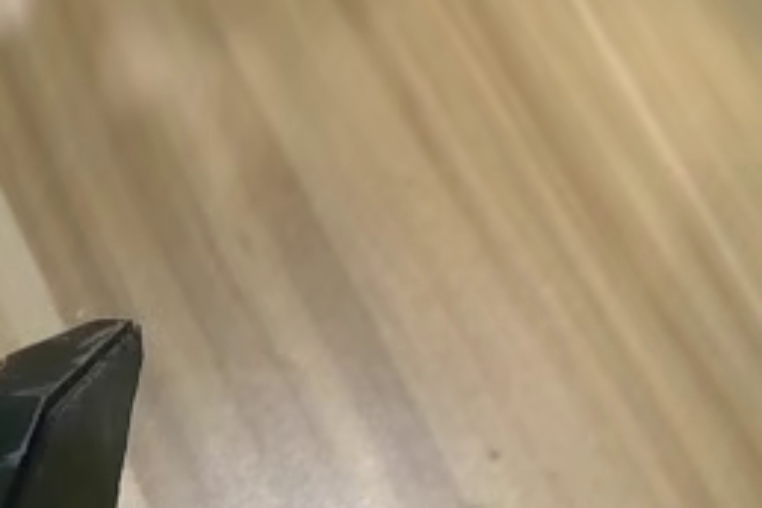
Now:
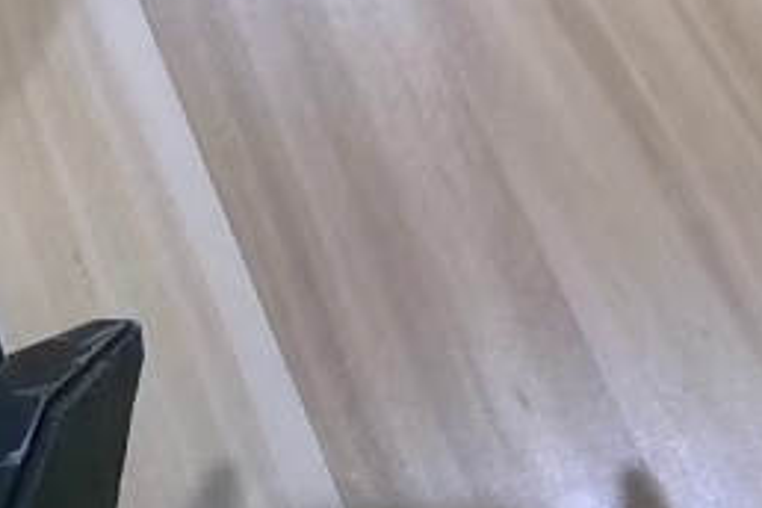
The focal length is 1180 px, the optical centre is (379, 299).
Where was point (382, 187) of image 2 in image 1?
[113, 45]
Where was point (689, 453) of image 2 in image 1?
[407, 284]
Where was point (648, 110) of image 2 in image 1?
out of view
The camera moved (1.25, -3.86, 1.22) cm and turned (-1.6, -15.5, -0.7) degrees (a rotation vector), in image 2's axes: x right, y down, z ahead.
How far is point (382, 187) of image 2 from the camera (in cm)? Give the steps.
Same point in image 1: (113, 45)
Lens distortion: small
Without the rotation = (113, 45) rotated by (1.6, 15.5, 0.7) degrees = (439, 15)
Shift in y = 15 - 187 = -172 px
Pixels from centre = 15 - 299 = -284 px
Depth = (focal length · move down - pixels from centre · move ahead) / shift = (1180 · (-3.86) - (-284) · 1.22) / (-172) = (-4554.8 - (-346.48)) / (-172) = -4208.32 / (-172) = 24.5 cm
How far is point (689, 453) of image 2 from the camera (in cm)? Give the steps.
Same point in image 1: (407, 284)
Lens distortion: small
Without the rotation = (407, 284) rotated by (1.6, 15.5, 0.7) degrees = (737, 252)
Shift in y = 252 - 453 = -201 px
Pixels from centre = 252 - 299 = -47 px
Depth = (focal length · move down - pixels from centre · move ahead) / shift = (1180 · (-3.86) - (-47) · 1.22) / (-201) = (-4554.8 - (-57.34)) / (-201) = -4497.46 / (-201) = 22.4 cm
